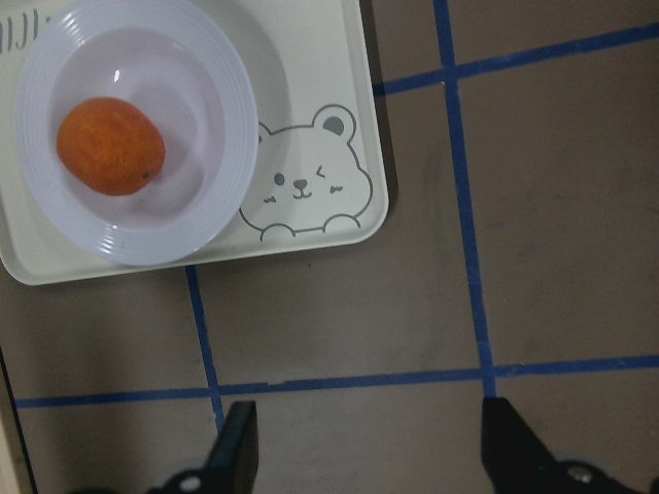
The spot at [263, 311] appears at a camera distance of 0.413 m.
The distance between the camera and the spot at [625, 29] comes out to 0.324 m.
Comparing how far the spot at [397, 221] and the spot at [1, 345] are from the camera, the farther is the spot at [1, 345].
In camera coordinates, the spot at [456, 19] has a depth of 0.346 m.
